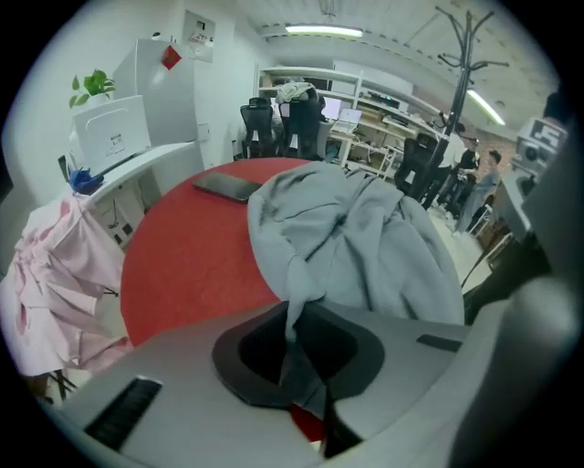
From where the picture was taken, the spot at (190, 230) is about 17 centimetres away.
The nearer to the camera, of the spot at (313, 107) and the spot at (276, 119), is the spot at (313, 107).
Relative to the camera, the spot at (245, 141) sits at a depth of 186 centimetres.
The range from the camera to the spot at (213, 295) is 12 centimetres.
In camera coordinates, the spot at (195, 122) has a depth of 85 centimetres.
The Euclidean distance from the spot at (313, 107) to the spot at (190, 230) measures 160 centimetres.
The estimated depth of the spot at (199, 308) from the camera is 10 centimetres.
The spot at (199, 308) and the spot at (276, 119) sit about 237 centimetres from each other.
